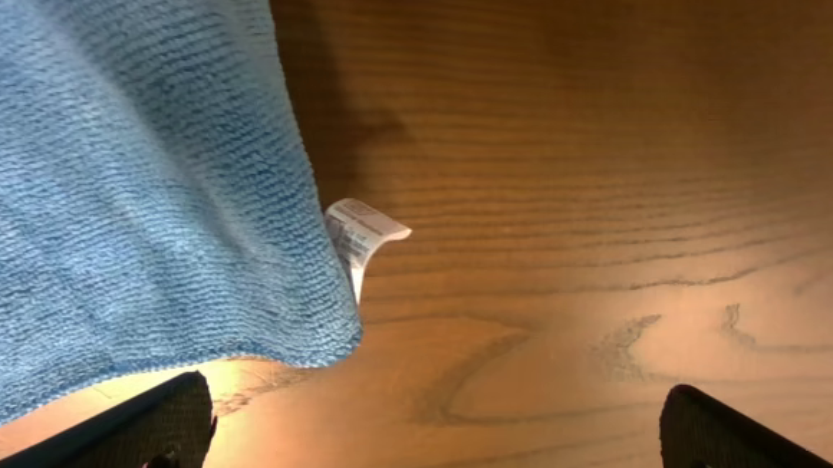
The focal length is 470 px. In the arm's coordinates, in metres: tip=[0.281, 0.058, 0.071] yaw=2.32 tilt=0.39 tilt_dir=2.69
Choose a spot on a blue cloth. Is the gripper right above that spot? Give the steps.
Blue cloth: at (158, 264)
Going straight down, the gripper lands at: (351, 279)
Error right in the picture ≈ -0.060 m
Error up in the picture ≈ 0.015 m
Picture right, in the arm's axes = (cos(yaw), sin(yaw)) = (cos(2.32), sin(2.32)) = (-0.681, 0.732)
Picture up, in the arm's axes = (-sin(yaw), cos(yaw)) = (-0.732, -0.681)
Move = error right * picture right + error up * picture up = -0.060 * (-0.681, 0.732) + 0.015 * (-0.732, -0.681) = (0.030, -0.054) m
New position = tip + move = (0.281, 0.058) + (0.030, -0.054) = (0.311, 0.004) m
Distance to move = sqrt(0.030^2 + (-0.054)^2) = 0.062 m
Lined up (within 0.02 m)? 0.062 >= 0.02, so no
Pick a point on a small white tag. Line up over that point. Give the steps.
Small white tag: at (362, 228)
Going straight down, the gripper lands at: (351, 279)
Error right in the picture ≈ -0.001 m
Error up in the picture ≈ 0.027 m
Picture right, in the arm's axes = (cos(yaw), sin(yaw)) = (cos(2.32), sin(2.32)) = (-0.681, 0.732)
Picture up, in the arm's axes = (-sin(yaw), cos(yaw)) = (-0.732, -0.681)
Move = error right * picture right + error up * picture up = -0.001 * (-0.681, 0.732) + 0.027 * (-0.732, -0.681) = (-0.019, -0.019) m
New position = tip + move = (0.281, 0.058) + (-0.019, -0.019) = (0.262, 0.039) m
Distance to move = sqrt((-0.019)^2 + (-0.019)^2) = 0.027 m
Lined up already (within 0.02 m)? 0.027 >= 0.02, so no
